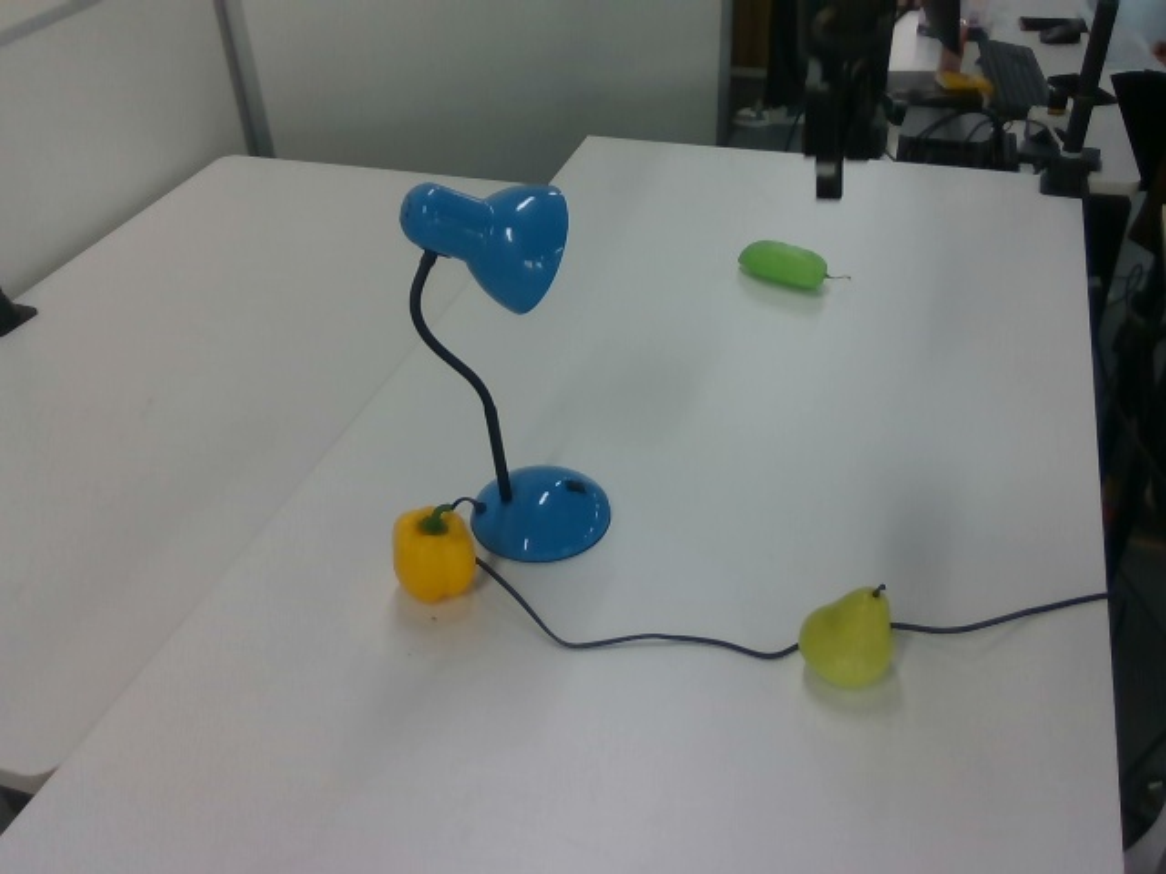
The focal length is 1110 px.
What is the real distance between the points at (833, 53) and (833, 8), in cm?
3.6
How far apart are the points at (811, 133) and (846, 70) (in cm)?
5.8
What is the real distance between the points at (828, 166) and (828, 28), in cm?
10.9
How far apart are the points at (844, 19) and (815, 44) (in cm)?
3.1
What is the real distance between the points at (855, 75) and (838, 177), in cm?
8.4
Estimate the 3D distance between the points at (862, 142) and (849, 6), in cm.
16.0
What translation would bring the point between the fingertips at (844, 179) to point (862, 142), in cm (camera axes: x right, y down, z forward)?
2.1, -3.7, 1.9
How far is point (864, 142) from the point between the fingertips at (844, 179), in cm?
4.7
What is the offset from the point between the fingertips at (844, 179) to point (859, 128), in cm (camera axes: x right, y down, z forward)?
1.6, -4.9, 1.3
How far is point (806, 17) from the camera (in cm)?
89.5
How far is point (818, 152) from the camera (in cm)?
90.6
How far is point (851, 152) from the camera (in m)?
1.015
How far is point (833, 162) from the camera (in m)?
0.923
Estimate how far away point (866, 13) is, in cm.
87.5
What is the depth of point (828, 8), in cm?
88.0
